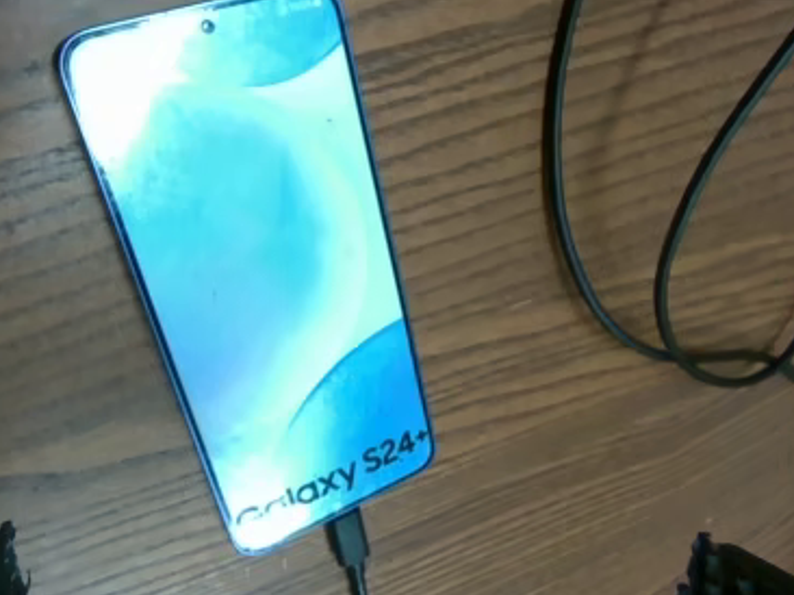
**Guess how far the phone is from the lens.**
0.180 meters

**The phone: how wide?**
0.074 meters

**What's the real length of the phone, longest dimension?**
0.155 meters

